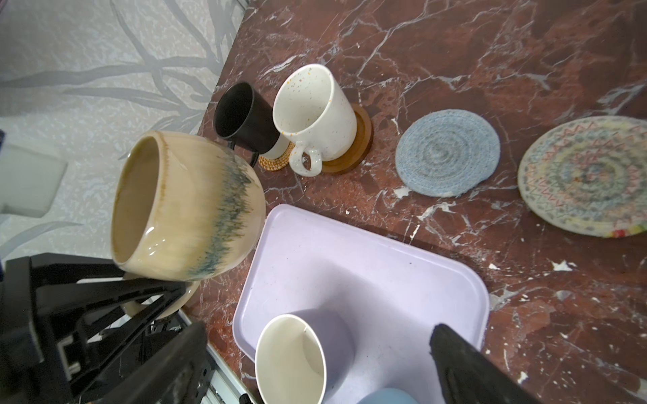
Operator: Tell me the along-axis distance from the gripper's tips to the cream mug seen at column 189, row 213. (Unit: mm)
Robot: 55 mm
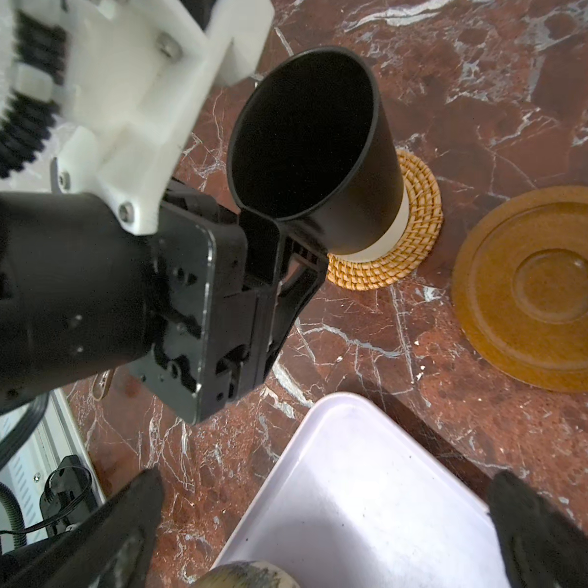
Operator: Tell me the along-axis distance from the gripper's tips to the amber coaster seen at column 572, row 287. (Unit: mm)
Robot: 104 mm
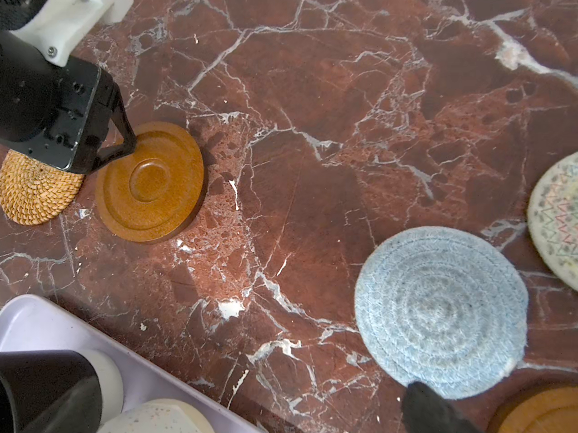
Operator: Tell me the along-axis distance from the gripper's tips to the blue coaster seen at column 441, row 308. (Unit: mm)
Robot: 98 mm
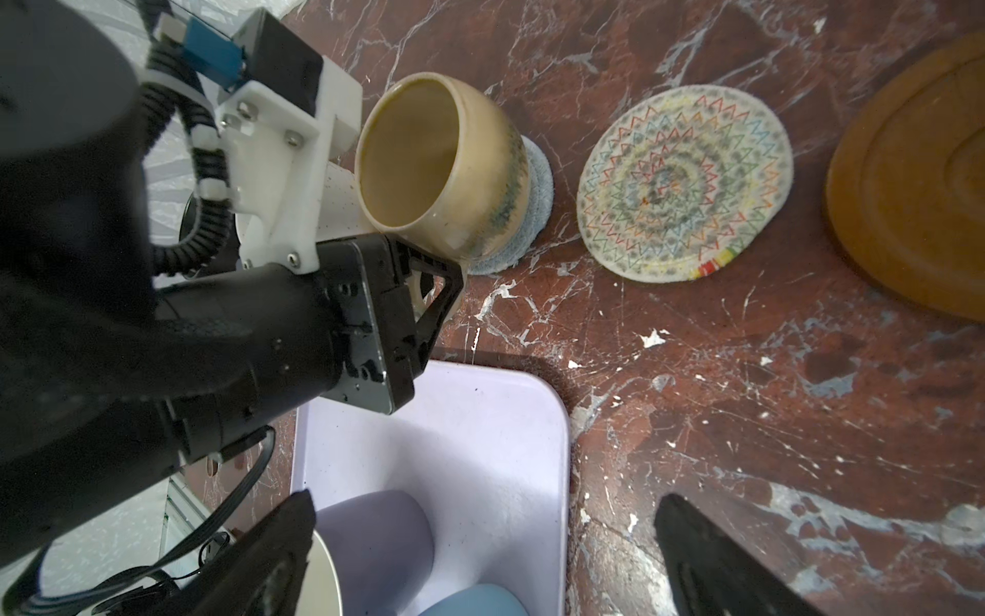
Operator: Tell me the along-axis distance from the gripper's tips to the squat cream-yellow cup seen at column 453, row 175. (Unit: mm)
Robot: 124 mm
